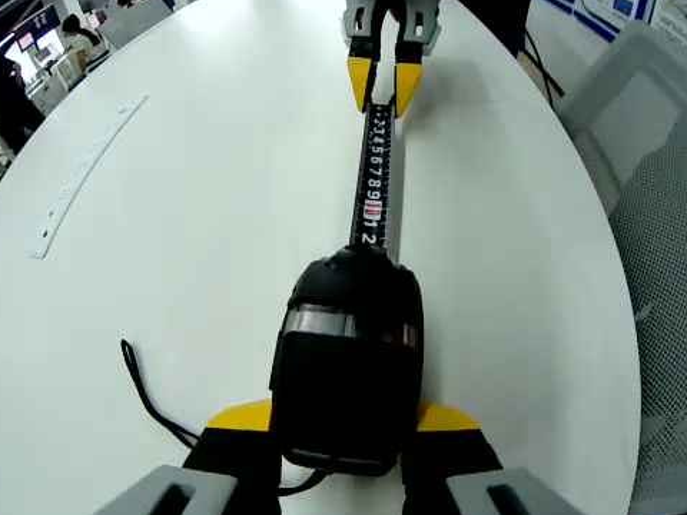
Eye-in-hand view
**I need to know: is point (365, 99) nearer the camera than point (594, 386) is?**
no

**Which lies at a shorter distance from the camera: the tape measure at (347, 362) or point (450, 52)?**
It's the tape measure at (347, 362).

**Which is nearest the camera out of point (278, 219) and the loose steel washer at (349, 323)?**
This photo doesn't show any loose steel washer.

